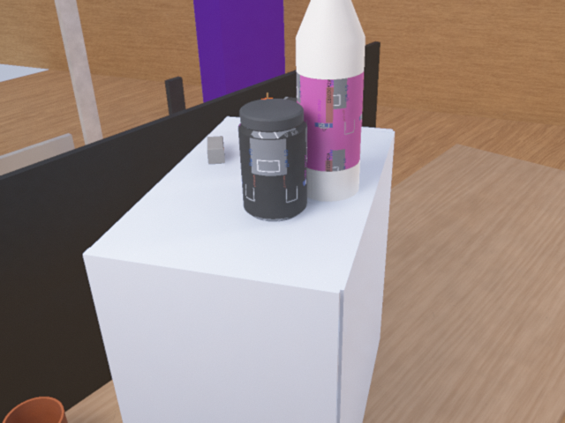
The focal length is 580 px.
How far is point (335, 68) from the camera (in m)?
0.61
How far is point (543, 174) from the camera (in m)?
1.68
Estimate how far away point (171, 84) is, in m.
3.96
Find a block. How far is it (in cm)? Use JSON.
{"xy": [215, 150], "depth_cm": 78.5}
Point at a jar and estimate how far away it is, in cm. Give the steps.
Position in the image: (273, 159)
Endpoints: (271, 98), (274, 221)
Span in pixels = sqrt((274 - 271)^2 + (221 - 98)^2) = 123 px
True span ≈ 13.6 cm
Distance from the camera = focal length * true span / span in pixels = 580 * 13.6 / 123 = 64.1 cm
